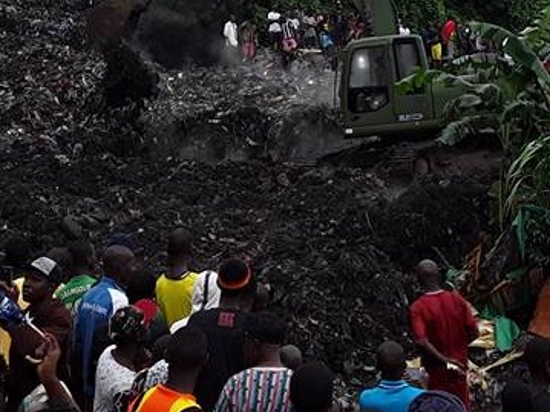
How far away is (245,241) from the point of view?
12593 millimetres

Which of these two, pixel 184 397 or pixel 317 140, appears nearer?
pixel 184 397

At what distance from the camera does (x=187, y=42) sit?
26.9 m

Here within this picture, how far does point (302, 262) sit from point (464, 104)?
10.1 feet

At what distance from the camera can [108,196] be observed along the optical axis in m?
14.5

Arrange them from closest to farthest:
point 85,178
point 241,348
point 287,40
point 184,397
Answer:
1. point 184,397
2. point 241,348
3. point 85,178
4. point 287,40

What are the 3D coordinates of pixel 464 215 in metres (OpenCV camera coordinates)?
(2.27, 0.11, 12.46)

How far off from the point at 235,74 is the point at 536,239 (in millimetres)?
13776

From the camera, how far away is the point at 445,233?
1233 cm

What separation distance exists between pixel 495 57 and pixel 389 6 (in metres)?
3.65

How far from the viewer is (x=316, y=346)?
385 inches

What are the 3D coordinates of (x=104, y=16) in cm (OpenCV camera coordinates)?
(-253, -285, 1594)

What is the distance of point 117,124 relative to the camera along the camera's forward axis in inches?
695

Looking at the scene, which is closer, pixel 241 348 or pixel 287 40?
pixel 241 348

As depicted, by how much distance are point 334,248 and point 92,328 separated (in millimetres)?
6351

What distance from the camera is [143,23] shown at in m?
26.6

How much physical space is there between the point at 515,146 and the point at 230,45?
14553 millimetres

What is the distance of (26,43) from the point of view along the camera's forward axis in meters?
23.3

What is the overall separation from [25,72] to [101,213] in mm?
8508

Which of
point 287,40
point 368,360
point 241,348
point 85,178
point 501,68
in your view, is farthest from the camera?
point 287,40

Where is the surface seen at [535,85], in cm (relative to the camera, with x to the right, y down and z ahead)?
(309, -143, 1227)

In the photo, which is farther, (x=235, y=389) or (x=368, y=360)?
(x=368, y=360)

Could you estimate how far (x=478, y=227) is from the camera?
1242 cm
